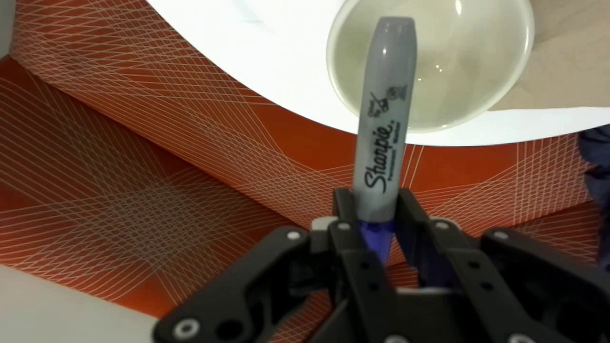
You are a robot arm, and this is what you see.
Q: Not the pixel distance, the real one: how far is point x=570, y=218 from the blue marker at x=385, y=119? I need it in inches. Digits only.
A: 34.2
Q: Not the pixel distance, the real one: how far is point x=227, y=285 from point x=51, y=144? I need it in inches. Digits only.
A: 29.3
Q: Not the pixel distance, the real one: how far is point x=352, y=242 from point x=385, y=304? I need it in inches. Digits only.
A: 1.5
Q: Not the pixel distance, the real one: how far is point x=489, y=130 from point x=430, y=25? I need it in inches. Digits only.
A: 5.4
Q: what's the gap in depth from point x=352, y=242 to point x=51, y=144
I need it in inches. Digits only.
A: 21.7
